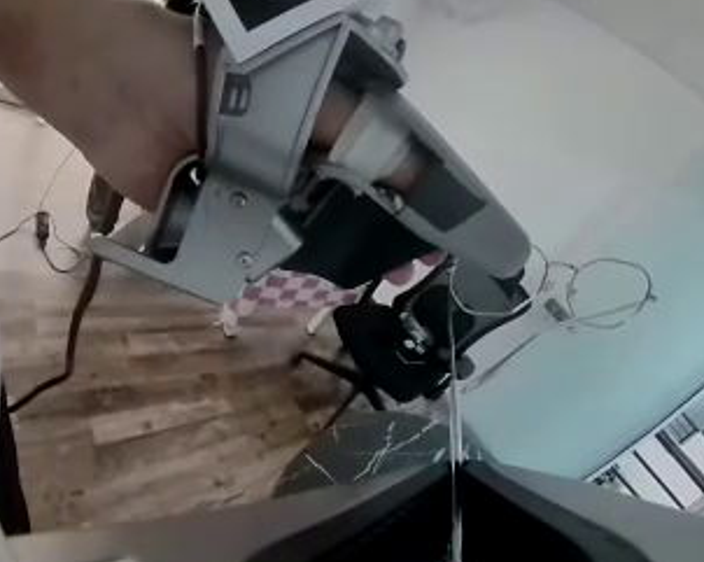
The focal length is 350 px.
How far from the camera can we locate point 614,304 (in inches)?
60.18

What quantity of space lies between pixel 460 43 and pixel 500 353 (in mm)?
2300

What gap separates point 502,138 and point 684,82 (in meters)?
1.220

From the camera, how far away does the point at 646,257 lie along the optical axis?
1425 mm

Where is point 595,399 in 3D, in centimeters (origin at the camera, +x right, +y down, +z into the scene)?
(131.3, 67.8, 156.3)

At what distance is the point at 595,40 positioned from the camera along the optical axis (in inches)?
65.71

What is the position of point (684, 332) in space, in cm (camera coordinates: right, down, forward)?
(168.8, 26.7, 127.2)

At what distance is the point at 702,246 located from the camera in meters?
1.228

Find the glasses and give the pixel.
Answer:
(600,287)

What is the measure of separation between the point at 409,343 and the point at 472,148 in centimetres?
136.6

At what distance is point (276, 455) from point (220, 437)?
24.1 cm

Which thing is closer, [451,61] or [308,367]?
[308,367]

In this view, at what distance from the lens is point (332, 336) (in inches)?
88.25

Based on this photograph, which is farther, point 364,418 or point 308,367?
point 308,367

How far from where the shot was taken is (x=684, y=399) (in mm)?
1241

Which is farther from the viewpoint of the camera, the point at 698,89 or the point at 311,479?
the point at 698,89

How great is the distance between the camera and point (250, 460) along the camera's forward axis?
1.361 m

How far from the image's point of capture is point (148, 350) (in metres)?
1.469
